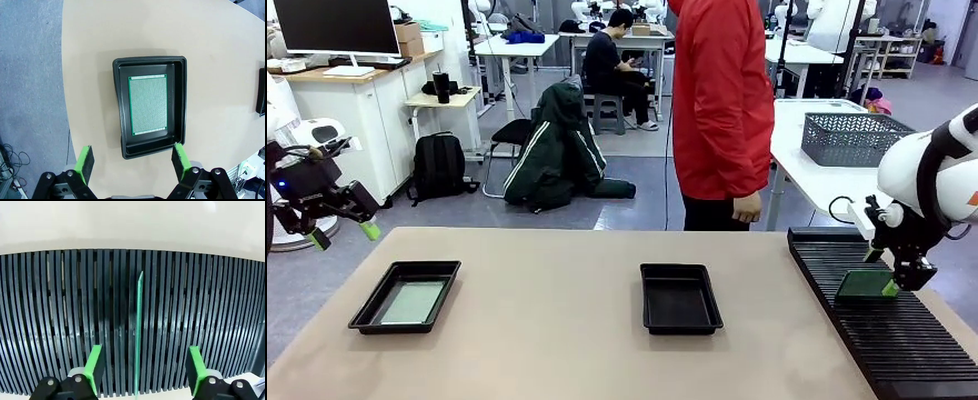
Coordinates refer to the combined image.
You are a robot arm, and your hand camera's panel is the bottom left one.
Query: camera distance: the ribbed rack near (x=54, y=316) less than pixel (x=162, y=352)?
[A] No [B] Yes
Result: [B]
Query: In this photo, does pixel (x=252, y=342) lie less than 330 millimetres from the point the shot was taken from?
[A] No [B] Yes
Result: [B]
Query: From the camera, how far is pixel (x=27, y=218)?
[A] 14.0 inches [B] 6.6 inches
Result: [B]
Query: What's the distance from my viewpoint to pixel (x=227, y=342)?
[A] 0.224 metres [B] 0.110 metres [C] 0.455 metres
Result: [A]
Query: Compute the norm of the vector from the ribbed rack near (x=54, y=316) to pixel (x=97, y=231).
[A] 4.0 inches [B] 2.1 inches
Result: [A]
